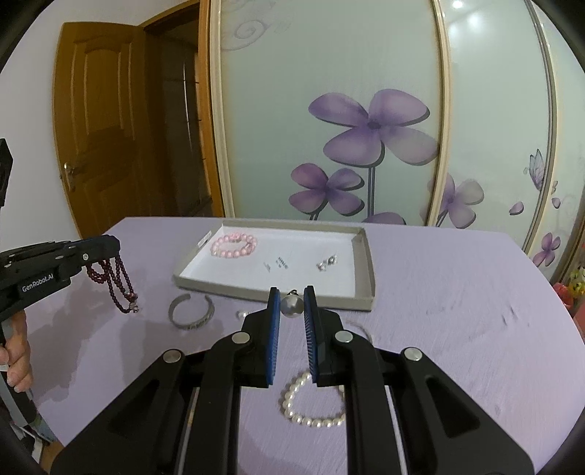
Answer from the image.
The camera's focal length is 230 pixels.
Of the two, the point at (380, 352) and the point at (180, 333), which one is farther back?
point at (180, 333)
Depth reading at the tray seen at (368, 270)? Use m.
0.328
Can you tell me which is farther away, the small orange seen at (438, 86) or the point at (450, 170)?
Not in frame.
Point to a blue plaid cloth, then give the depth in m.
Not in the image.
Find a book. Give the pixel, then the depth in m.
Not in the image.
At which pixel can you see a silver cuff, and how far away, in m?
(191, 312), 0.279 m
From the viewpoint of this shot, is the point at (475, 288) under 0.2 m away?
No.
